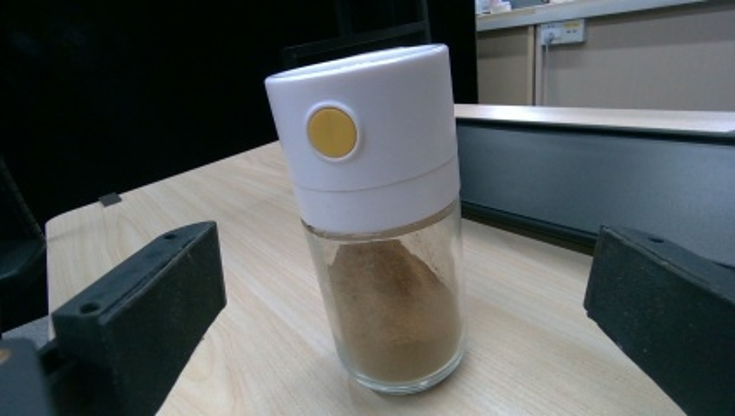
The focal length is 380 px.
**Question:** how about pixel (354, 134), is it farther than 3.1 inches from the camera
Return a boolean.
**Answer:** true

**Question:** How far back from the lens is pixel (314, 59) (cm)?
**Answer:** Roughly 40.9 centimetres.

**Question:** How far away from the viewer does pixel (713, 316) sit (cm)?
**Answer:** 6.0 centimetres.

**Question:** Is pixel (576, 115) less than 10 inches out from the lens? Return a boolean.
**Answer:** false

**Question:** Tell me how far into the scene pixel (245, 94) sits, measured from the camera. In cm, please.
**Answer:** About 135.9 centimetres.

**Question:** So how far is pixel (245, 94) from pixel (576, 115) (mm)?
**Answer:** ~1150 millimetres

